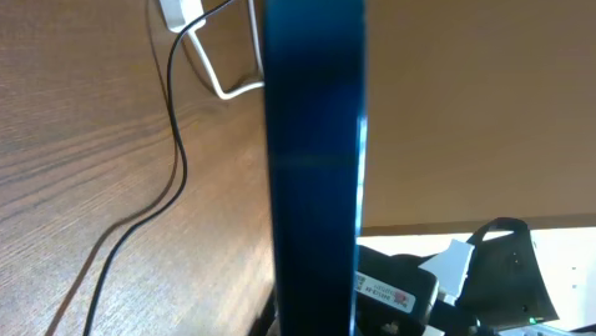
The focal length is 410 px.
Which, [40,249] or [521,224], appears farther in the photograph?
[40,249]

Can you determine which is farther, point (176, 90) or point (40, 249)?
point (176, 90)

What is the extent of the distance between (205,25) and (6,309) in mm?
423

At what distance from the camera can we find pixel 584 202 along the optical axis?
0.832 m

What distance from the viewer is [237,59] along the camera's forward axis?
2.174ft

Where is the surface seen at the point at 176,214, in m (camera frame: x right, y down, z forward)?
(-0.131, 0.051, 0.446)

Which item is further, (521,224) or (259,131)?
(259,131)

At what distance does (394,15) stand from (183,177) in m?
0.587

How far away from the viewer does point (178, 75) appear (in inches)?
19.18

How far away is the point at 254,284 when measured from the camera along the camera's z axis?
0.616 meters

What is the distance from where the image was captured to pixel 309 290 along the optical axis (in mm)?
53

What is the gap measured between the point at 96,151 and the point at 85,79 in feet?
0.198

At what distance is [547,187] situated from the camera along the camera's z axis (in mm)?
846

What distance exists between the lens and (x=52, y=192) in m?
0.302

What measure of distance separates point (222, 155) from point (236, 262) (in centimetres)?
15.1

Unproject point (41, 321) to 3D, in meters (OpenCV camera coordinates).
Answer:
(-0.174, 0.105, 0.277)

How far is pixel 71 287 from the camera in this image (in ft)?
0.997

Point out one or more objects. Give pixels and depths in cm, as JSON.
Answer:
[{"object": "phone", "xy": [316, 177], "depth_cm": 4.8}]
